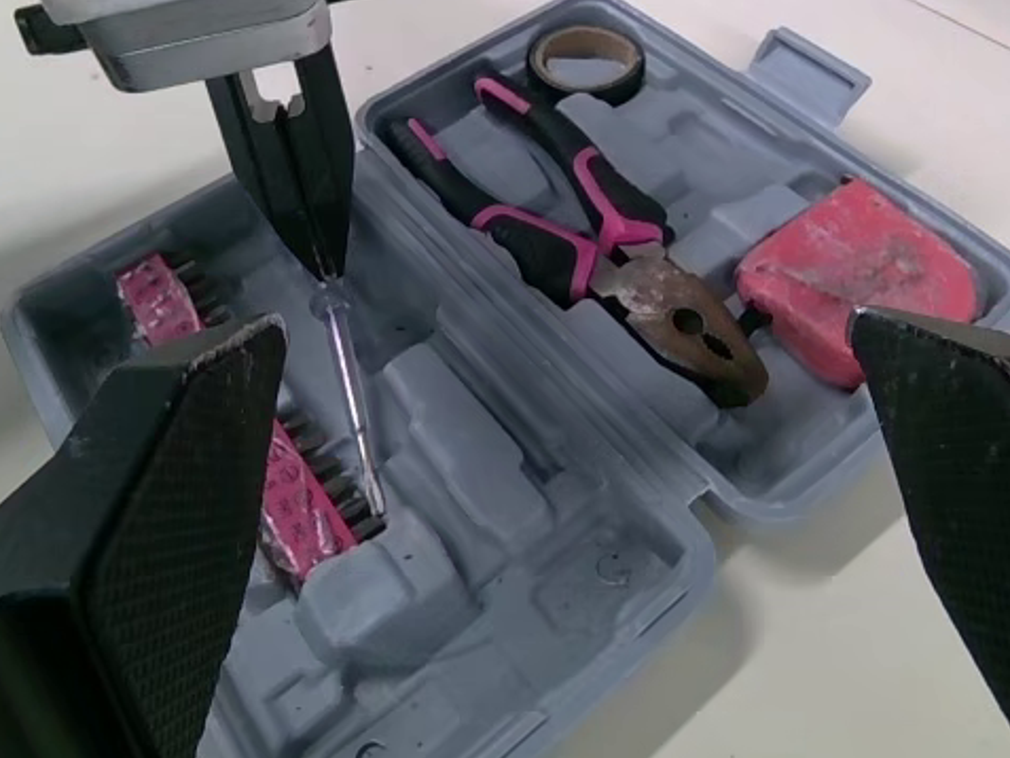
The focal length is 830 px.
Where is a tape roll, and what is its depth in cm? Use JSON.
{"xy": [617, 53], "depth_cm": 31.8}
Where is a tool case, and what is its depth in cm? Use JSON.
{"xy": [543, 555], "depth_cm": 20.5}
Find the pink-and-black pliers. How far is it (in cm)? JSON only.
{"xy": [623, 269], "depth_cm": 24.9}
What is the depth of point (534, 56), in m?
0.31
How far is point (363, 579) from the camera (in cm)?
20.2
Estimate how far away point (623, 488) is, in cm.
20.9
